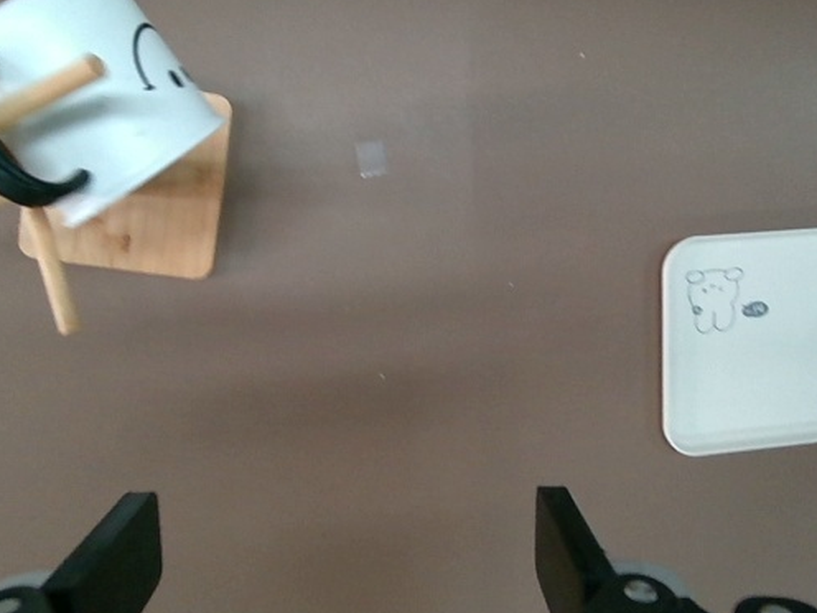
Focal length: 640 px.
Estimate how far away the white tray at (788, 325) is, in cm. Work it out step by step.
Real span ≈ 21.8 cm
Opposite edges: (782, 232), (796, 443)
Apparent span = √((796 − 782)² + (443 − 232)²) = 211 px
Depth = focal length × real span ÷ apparent span = 640 × 21.8 ÷ 211 = 66.1 cm
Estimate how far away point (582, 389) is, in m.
0.620
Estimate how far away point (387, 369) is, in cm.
59.5
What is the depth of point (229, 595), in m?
0.601
